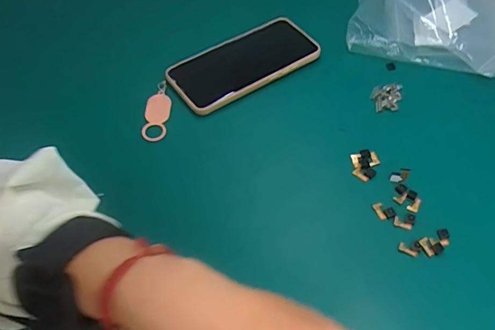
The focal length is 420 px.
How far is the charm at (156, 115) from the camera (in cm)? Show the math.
Opposite edges: (163, 80), (152, 142)
True size ≈ 6.5 cm
Apparent size = √((163 - 152)² + (142 - 80)²) = 63 px
Distance from the camera = focal length · true size / apparent size = 420 · 6.5 / 63 = 43.3 cm
